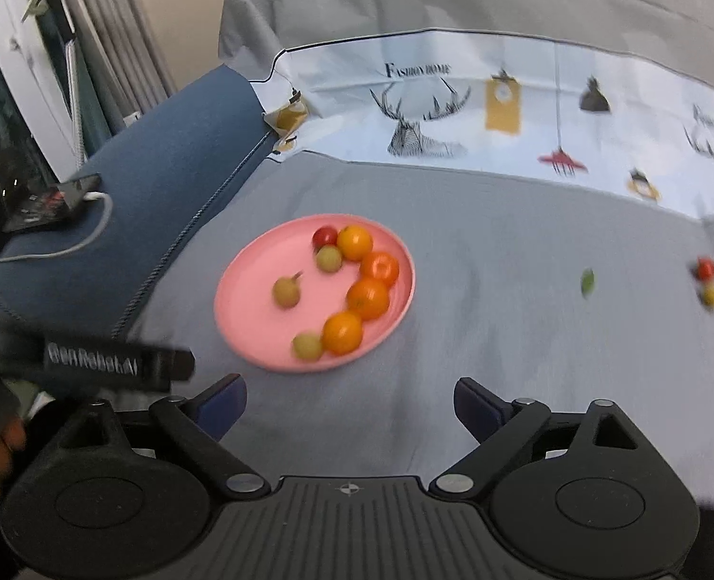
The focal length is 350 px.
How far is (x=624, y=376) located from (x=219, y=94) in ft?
2.172

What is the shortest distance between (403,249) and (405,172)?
18.9 centimetres

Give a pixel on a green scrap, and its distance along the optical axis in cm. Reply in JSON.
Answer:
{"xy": [588, 280], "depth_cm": 32.0}

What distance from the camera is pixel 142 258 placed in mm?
356

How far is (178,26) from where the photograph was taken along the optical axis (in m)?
0.714

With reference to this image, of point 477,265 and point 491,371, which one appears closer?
point 491,371

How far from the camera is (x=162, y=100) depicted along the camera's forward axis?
837mm

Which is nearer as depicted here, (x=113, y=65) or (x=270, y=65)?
(x=270, y=65)

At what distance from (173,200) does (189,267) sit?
92mm

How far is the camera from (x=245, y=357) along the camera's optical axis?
0.322 m

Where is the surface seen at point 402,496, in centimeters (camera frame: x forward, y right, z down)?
(5.4, 0.8, 3.5)

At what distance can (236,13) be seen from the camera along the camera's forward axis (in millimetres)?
509

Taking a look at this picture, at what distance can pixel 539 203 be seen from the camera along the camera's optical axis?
1.337 ft

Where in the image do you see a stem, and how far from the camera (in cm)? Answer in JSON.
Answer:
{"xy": [297, 276], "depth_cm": 37.8}

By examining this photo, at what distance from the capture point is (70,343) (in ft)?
0.335

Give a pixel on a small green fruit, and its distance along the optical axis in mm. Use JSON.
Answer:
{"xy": [328, 259], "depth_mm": 369}

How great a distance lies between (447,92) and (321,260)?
0.397 m

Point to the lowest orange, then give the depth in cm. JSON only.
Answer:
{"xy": [343, 333], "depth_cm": 29.6}

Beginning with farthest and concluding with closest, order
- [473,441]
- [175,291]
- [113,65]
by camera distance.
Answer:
[113,65] > [175,291] > [473,441]

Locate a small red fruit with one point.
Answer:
[707, 268]

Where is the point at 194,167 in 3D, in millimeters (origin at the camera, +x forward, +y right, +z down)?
(429, -220, -168)

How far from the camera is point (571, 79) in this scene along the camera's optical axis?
17.71 inches
